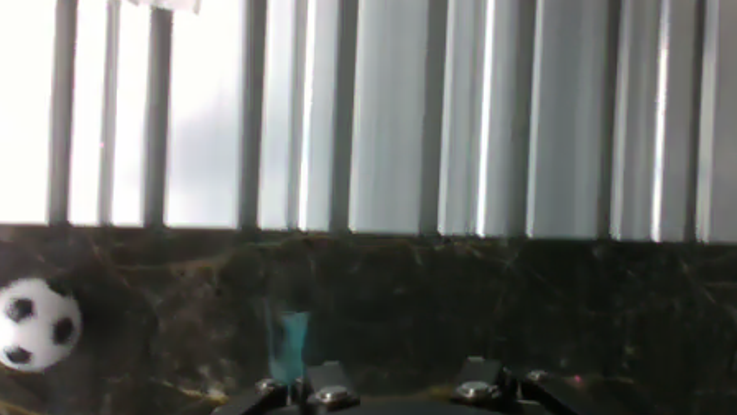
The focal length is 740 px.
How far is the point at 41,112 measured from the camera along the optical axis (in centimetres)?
32.5

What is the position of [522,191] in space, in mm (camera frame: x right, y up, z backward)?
(67, 7, -321)

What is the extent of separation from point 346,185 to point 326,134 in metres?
0.024

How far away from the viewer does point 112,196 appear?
32.7cm

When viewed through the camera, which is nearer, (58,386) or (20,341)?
(20,341)

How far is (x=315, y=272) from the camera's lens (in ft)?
1.068

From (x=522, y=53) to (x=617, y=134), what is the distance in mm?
55

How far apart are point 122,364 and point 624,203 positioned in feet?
0.746

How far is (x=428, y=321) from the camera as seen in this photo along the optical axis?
325mm

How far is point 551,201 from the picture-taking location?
32.1cm

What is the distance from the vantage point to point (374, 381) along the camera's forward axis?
328 mm

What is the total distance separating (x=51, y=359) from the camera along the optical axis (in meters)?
0.307

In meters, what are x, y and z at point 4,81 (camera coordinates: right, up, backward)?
(-0.154, 0.054, -0.325)

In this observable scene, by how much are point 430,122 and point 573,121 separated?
0.063 meters

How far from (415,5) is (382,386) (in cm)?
16.6

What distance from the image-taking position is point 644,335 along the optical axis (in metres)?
0.323

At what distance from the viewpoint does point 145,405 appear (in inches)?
13.06

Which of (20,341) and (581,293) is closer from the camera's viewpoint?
(20,341)

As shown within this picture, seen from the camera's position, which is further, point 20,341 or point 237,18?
point 237,18

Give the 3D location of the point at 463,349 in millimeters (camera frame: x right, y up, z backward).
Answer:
(41, -62, -326)
